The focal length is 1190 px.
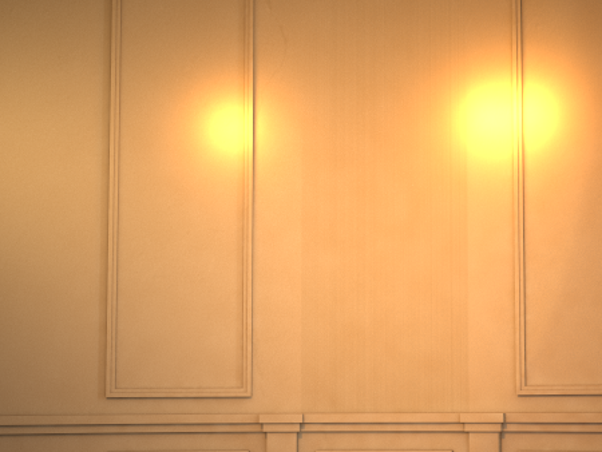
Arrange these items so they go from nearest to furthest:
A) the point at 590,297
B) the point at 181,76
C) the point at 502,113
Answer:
the point at 590,297, the point at 502,113, the point at 181,76

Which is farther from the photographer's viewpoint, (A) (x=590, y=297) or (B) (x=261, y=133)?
(B) (x=261, y=133)

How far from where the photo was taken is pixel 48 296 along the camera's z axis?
594 cm

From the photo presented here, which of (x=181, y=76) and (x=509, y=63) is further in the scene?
(x=181, y=76)

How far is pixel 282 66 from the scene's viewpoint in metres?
6.15

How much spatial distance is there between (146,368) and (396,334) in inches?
49.1

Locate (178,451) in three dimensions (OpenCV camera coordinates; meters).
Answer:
(-0.60, 1.11, 5.88)

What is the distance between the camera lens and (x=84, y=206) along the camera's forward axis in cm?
604

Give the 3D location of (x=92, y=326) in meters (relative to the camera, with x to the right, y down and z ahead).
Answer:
(-1.01, 0.50, 5.96)

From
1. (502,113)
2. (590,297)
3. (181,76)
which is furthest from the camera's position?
(181,76)

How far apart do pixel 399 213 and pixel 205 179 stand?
996 millimetres

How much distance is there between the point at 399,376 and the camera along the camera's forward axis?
580cm

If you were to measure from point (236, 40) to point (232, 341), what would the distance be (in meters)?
1.53

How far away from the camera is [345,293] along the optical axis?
593 centimetres

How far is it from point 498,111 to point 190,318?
1839 mm

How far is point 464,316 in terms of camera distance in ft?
18.8

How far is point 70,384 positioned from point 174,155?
1.24 meters

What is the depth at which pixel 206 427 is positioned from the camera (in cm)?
589

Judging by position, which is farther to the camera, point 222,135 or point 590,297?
point 222,135

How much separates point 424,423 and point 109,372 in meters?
1.56

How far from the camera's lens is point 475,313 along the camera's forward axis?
5699mm

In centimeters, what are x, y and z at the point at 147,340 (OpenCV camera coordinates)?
(-75, 57, 598)

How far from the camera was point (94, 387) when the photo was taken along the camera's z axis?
19.4ft
